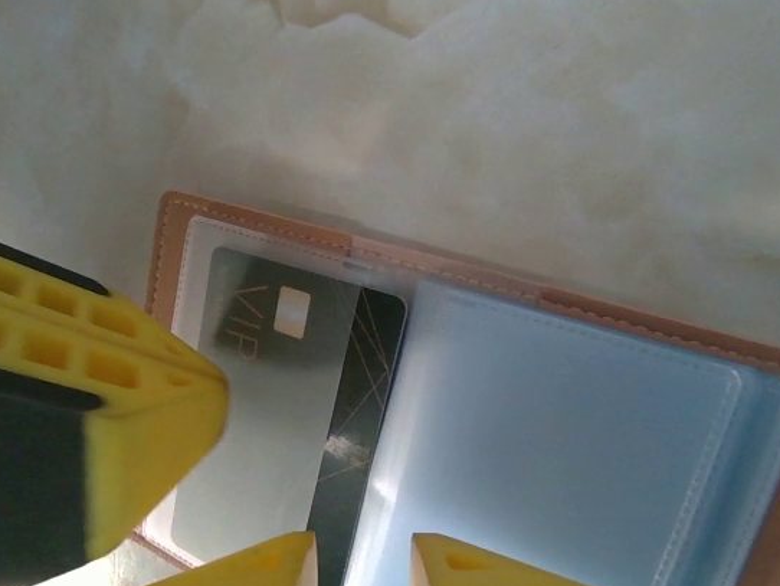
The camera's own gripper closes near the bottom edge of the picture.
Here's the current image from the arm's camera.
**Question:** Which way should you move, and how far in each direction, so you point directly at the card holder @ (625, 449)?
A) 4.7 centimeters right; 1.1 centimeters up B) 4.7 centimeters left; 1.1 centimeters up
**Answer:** A

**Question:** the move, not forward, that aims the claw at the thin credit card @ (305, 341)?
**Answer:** 1.3 centimeters left; 1.7 centimeters up

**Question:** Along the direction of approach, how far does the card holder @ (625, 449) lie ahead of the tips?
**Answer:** 1.5 centimeters

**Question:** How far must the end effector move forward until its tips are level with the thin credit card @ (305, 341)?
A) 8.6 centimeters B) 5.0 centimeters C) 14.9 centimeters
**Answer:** B

